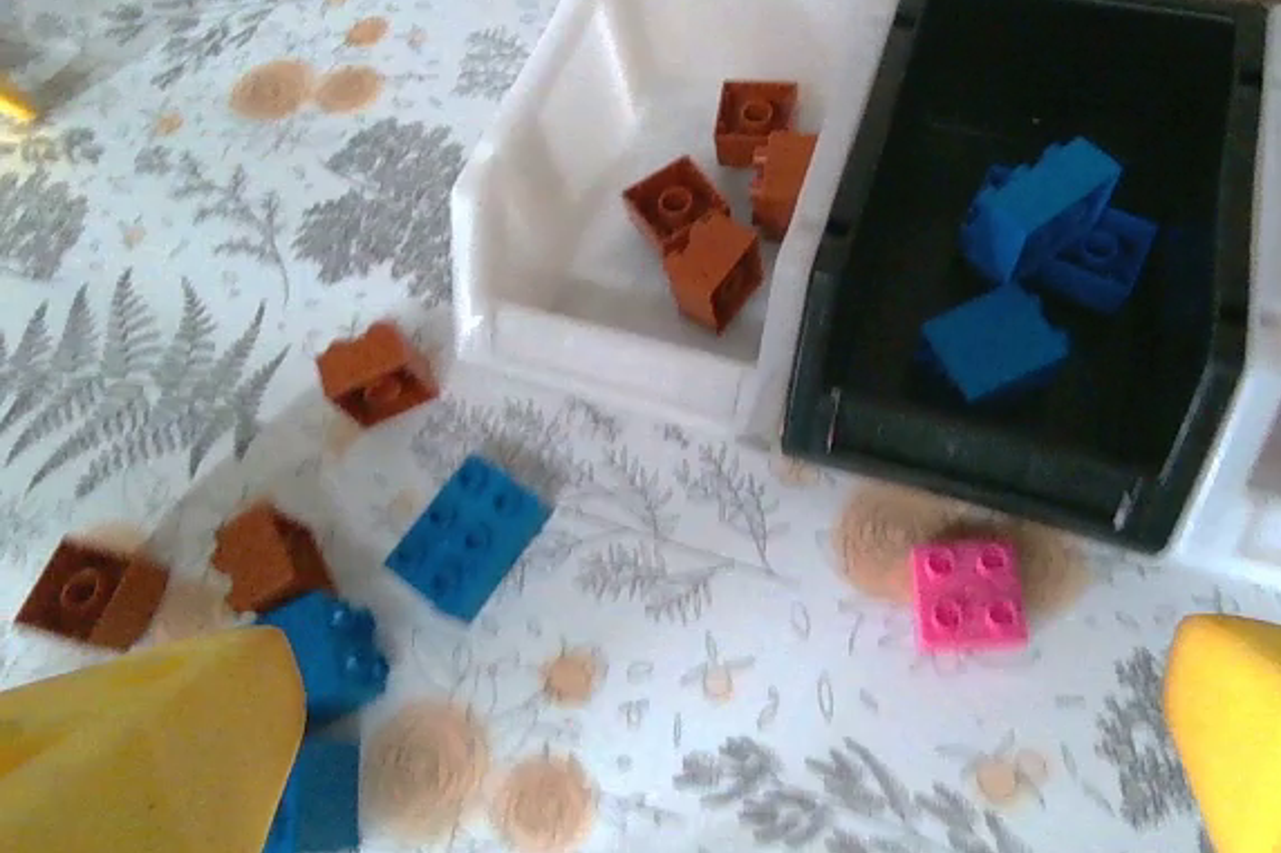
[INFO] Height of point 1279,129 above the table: 78 mm
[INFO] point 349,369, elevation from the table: 31 mm
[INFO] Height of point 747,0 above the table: 56 mm
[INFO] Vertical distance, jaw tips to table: 202 mm
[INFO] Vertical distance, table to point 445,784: 0 mm
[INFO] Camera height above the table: 301 mm
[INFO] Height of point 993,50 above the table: 51 mm
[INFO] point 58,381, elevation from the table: 0 mm
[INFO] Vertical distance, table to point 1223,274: 78 mm
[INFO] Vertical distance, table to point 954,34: 57 mm
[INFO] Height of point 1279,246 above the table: 79 mm
